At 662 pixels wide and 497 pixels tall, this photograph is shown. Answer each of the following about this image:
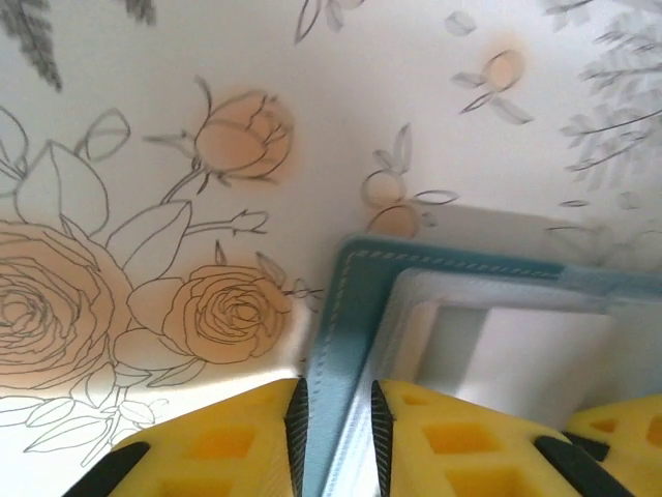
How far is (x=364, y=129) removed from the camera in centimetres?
8.6

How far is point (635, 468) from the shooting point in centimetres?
9.9

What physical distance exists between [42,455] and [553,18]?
15.3 cm

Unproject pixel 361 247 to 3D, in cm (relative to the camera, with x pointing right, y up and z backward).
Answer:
(0.6, 0.0, -9.4)

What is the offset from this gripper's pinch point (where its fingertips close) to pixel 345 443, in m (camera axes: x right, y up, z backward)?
(0.001, -0.017, -0.012)

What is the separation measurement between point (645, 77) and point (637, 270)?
57 mm

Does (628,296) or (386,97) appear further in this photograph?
(628,296)

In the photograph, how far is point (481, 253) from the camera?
10.3 cm

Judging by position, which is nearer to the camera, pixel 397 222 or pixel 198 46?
pixel 198 46

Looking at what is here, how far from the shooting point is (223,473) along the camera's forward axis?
0.184 feet

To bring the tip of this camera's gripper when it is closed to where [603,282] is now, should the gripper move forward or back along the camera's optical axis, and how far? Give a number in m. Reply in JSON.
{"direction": "forward", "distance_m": 0.018}

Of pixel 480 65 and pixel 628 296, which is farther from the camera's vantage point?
pixel 628 296

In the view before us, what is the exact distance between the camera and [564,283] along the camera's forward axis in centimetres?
10.5

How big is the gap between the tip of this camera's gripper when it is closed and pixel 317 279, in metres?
0.028

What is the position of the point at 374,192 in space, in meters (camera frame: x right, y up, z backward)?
(0.009, 0.013, -0.091)

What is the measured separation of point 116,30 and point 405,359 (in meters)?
0.089

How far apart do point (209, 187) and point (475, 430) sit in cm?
6.7

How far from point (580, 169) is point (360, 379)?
0.078 metres

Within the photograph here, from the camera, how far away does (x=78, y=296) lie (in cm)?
8.2

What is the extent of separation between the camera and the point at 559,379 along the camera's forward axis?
0.114 m

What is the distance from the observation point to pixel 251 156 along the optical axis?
8.2 centimetres

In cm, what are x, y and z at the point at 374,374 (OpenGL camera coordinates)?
(1.0, -3.1, -9.9)

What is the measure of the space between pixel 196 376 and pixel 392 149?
0.070 meters

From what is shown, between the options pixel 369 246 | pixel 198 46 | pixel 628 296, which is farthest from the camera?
pixel 628 296

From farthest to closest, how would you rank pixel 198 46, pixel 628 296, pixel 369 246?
1. pixel 628 296
2. pixel 369 246
3. pixel 198 46

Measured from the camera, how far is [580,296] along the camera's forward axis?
0.108m

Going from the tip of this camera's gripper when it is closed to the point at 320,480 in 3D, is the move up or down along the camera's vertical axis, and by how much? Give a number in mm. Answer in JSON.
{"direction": "down", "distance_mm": 30}
